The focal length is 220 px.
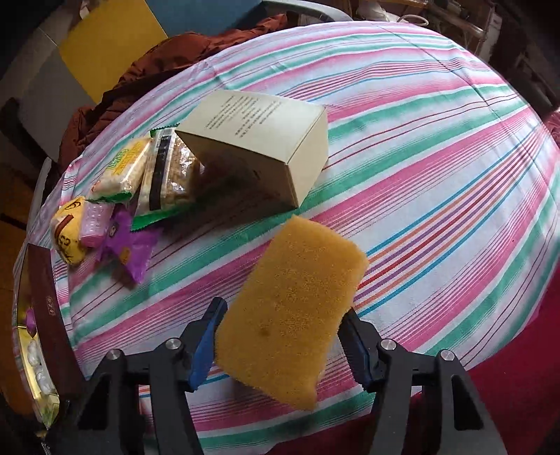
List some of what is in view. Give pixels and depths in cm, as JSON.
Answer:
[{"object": "yellow rectangular sponge", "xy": [294, 308], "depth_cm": 8.3}, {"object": "beige rectangular cardboard box", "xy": [259, 147], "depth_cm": 10.5}]

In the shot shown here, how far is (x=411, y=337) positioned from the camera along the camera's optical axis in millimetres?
107

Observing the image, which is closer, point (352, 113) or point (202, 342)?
point (202, 342)

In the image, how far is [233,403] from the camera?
11.6cm

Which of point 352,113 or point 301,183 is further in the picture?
point 352,113

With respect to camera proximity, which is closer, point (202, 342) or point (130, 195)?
point (202, 342)

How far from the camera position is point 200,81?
0.22 m

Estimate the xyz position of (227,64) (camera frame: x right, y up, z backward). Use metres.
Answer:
(-0.073, 0.257, -0.219)

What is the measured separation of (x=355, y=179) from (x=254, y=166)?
73 mm

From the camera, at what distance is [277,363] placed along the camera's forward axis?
0.253 ft

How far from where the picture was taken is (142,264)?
0.14m

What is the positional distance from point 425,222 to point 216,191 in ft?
0.52

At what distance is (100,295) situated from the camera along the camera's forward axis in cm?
16.1

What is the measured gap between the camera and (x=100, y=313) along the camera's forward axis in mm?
156

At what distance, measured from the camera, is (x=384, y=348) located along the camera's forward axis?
0.228ft

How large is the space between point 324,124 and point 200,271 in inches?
5.10

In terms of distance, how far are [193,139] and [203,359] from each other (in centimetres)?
13.2

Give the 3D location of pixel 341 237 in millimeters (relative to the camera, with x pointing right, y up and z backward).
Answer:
(26, 3, -87)
